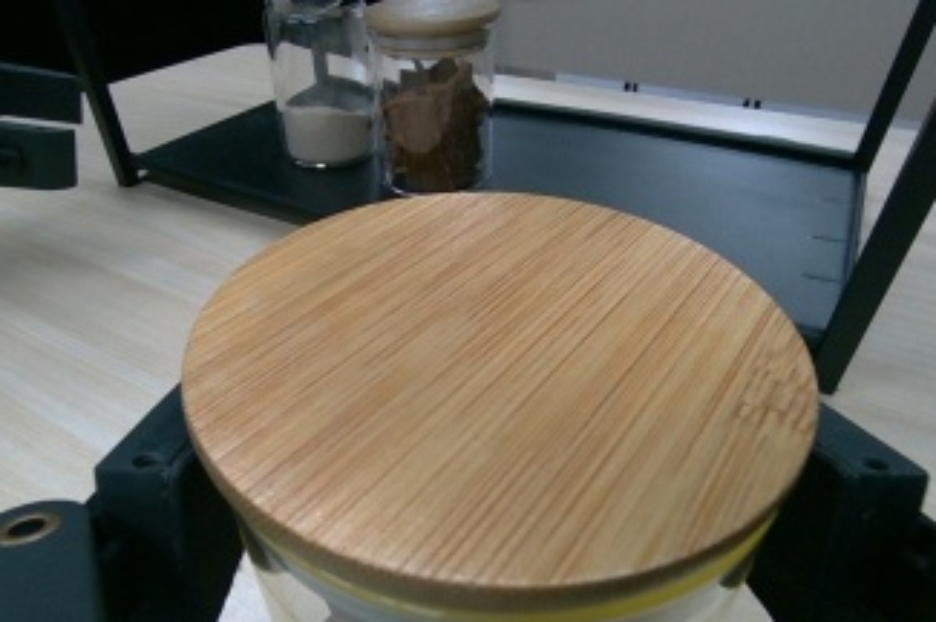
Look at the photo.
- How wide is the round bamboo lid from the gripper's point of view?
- 5.6 centimetres
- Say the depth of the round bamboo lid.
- 5.6 centimetres
